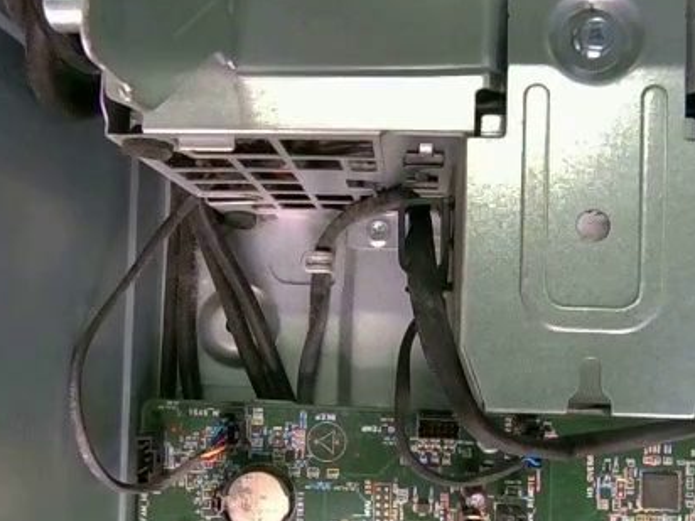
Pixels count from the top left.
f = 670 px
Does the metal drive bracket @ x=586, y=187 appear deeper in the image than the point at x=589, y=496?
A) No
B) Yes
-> A) No
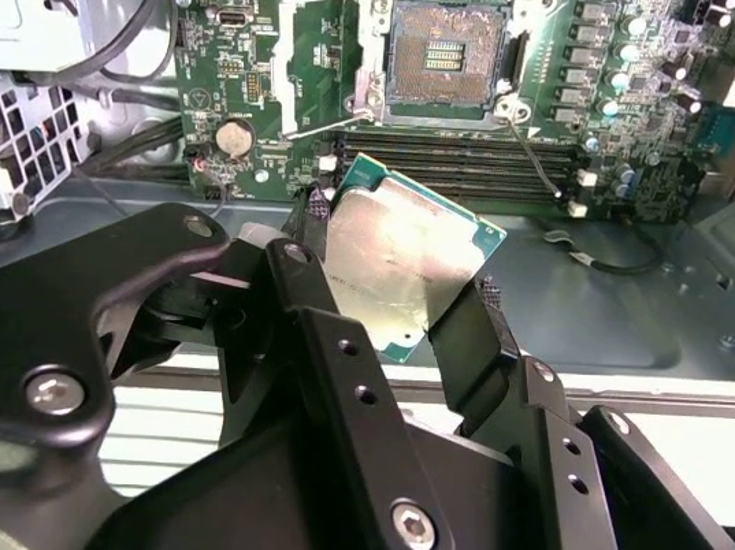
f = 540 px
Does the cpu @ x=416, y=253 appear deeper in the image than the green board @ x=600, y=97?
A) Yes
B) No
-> B) No
